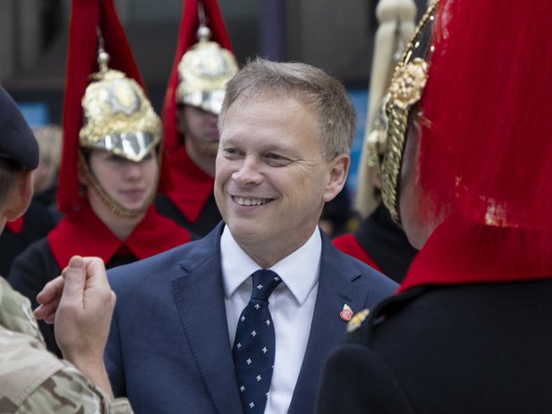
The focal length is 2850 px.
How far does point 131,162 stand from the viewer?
9.72 meters

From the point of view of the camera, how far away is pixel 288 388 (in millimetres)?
5524

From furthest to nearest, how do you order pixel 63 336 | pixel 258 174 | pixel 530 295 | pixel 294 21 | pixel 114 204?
pixel 294 21 → pixel 114 204 → pixel 258 174 → pixel 63 336 → pixel 530 295

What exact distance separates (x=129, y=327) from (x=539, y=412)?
2.31 meters

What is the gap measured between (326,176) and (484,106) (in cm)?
258

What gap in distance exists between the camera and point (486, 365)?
11.1 feet

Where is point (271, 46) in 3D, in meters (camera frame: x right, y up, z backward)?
(-0.02, 0.75, -13.28)

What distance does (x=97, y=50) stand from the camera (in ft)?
34.8

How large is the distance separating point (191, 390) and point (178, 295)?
0.28 meters

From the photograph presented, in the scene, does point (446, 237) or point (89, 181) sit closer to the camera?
point (446, 237)

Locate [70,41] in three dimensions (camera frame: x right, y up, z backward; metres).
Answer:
(-0.76, 0.61, -10.56)

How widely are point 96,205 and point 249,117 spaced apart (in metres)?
4.02

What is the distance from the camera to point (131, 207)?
9.61 meters

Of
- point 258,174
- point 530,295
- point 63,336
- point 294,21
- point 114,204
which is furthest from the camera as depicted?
point 294,21

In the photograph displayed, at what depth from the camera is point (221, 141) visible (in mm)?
5972

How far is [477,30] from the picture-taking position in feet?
11.3

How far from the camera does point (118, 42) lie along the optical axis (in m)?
10.7

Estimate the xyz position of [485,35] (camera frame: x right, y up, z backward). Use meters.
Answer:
(0.25, 0.21, -3.42)

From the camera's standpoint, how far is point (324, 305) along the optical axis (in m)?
5.73

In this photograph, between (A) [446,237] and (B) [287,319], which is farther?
(B) [287,319]

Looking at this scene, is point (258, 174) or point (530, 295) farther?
point (258, 174)

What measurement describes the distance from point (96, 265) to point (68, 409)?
64 centimetres

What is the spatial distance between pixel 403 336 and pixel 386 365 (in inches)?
3.1
